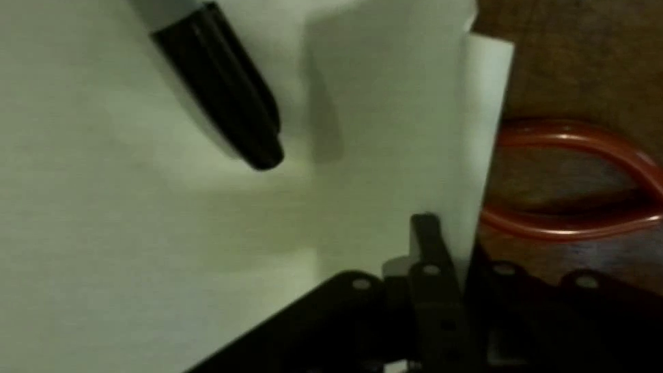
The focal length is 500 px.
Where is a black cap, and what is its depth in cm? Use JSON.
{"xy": [220, 84], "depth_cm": 13.2}
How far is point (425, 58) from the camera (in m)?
0.149
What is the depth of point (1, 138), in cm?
15.6
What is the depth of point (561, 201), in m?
0.188
